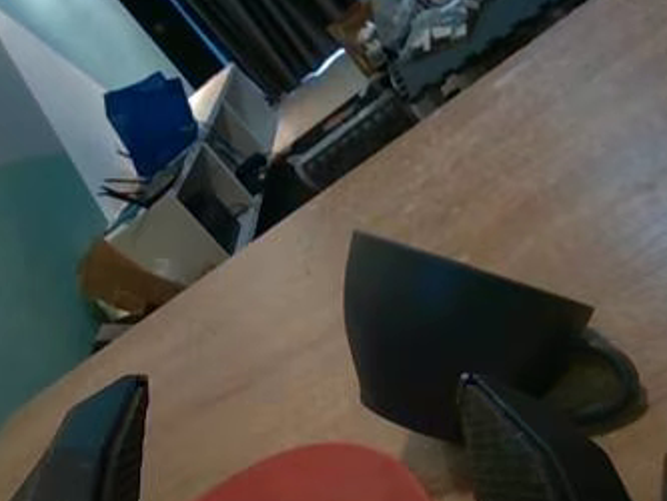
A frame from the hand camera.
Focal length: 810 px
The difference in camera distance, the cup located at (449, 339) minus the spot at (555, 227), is -12.2cm.
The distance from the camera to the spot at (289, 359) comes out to 47.3cm.
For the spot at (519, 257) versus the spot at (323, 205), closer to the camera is the spot at (519, 257).
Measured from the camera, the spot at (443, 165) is 54.6cm away.
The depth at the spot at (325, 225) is 60.3cm.
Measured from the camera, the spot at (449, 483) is 30.6cm away.
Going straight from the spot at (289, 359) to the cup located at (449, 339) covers 20.6cm.
